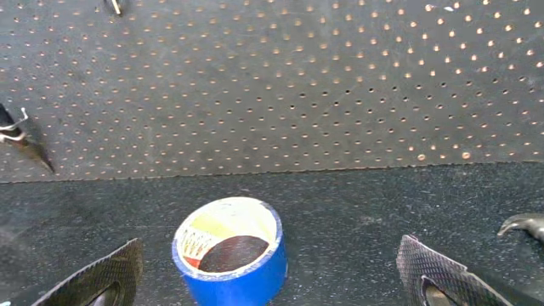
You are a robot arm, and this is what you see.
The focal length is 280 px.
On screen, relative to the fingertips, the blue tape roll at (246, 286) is lower.
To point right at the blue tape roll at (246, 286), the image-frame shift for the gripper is down.
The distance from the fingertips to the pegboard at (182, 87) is 11.0 inches.
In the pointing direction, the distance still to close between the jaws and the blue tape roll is 2.4 inches.
